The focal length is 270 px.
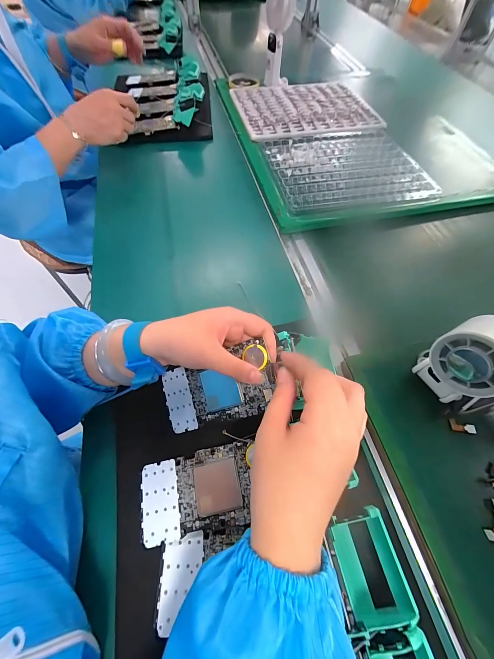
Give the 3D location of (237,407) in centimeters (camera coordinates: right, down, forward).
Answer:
(-0.9, 7.4, 25.1)

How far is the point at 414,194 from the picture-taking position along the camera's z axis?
483mm

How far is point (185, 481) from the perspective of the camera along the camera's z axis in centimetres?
25.5

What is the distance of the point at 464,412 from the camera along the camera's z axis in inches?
11.19

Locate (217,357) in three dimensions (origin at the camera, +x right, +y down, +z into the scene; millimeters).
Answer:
(-26, 24, 230)

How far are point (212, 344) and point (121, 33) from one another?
2.449ft

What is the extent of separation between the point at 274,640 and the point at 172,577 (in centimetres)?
13.9

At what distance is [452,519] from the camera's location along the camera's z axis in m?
0.244

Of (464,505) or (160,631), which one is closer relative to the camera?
(160,631)

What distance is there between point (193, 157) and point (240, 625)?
2.413 ft

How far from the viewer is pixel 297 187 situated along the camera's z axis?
48.6 cm

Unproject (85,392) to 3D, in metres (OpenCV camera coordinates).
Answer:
(-0.160, 0.062, 0.264)

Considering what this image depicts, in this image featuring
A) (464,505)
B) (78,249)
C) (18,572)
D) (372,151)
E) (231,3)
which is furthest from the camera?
(231,3)

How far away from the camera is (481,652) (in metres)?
0.204

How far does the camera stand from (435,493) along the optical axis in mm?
254

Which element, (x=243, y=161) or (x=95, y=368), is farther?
(x=243, y=161)

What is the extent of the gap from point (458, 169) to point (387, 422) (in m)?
0.601

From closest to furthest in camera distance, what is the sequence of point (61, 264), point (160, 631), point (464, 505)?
point (160, 631)
point (464, 505)
point (61, 264)

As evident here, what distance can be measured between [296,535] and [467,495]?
212 millimetres

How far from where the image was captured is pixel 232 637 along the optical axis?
0.129 metres

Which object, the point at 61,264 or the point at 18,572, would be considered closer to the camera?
the point at 18,572

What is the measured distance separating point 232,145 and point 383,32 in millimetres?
2213

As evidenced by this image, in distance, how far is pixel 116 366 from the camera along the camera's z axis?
10.27 inches
